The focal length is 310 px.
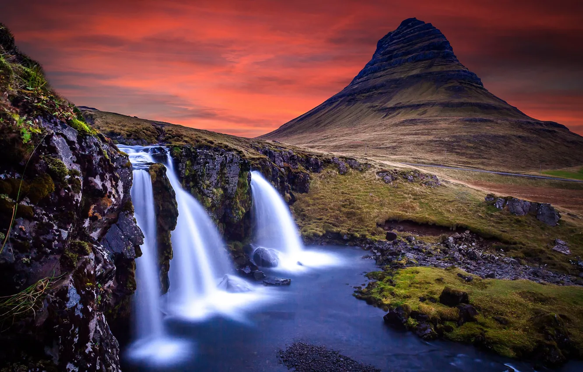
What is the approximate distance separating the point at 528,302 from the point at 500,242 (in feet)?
51.2

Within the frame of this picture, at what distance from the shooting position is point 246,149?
48.2 meters

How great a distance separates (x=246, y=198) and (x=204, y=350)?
18.7 metres

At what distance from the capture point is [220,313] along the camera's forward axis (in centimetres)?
2072

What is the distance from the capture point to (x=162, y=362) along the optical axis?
15.2m

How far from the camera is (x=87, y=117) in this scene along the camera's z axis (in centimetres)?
4172

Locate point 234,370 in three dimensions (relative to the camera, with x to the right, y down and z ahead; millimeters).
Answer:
(-2711, 8736, 14820)

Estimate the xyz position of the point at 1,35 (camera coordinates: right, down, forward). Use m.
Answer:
(-11.18, -5.80, 12.05)

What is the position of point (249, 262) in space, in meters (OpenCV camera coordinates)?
(-3.89, 7.12, 29.09)

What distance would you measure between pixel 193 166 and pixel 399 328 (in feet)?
68.7

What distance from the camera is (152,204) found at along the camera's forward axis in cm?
1984

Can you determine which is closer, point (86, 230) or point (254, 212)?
point (86, 230)

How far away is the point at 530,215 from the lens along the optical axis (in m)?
38.5

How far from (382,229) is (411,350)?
2403 cm

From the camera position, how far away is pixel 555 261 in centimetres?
2917

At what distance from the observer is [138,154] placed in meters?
25.3

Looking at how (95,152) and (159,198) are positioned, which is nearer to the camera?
(95,152)

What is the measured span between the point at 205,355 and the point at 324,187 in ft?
122

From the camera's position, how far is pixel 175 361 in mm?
15500

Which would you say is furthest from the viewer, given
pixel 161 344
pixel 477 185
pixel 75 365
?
pixel 477 185

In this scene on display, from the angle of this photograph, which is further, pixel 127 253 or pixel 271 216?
pixel 271 216

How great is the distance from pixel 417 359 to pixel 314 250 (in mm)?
20135

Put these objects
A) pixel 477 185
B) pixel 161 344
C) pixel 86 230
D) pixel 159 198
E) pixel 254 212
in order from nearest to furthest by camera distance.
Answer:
1. pixel 86 230
2. pixel 161 344
3. pixel 159 198
4. pixel 254 212
5. pixel 477 185
